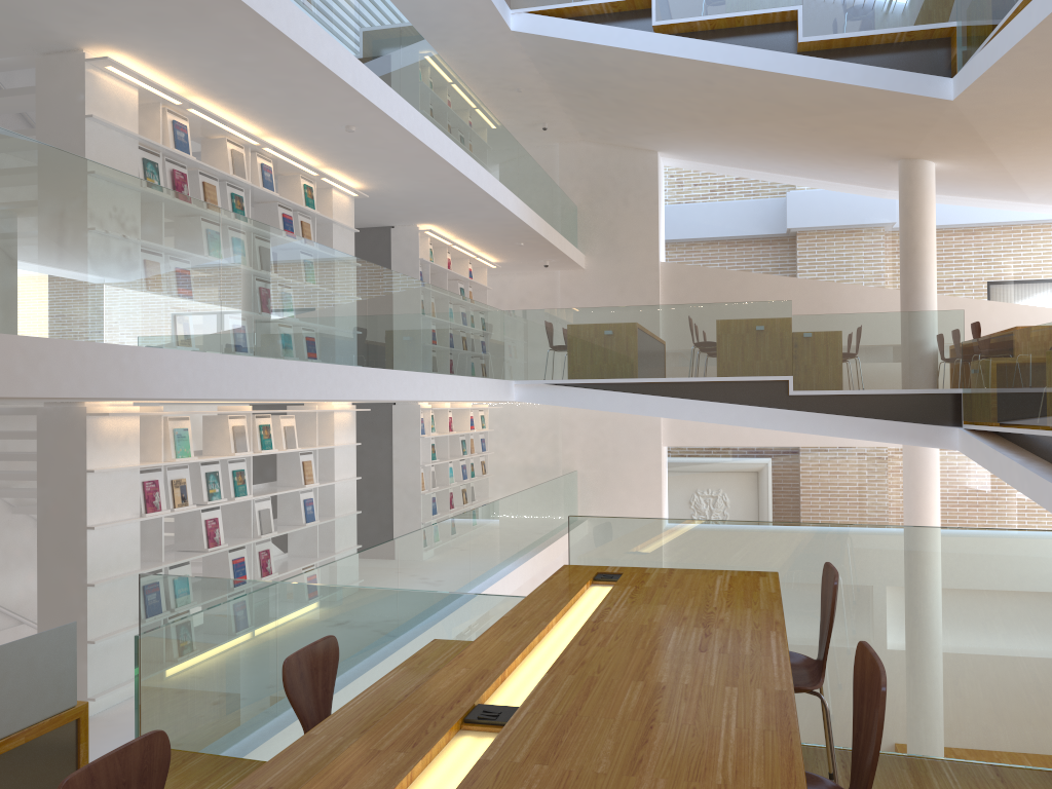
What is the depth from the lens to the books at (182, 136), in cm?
617.1
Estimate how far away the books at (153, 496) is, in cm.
583.1
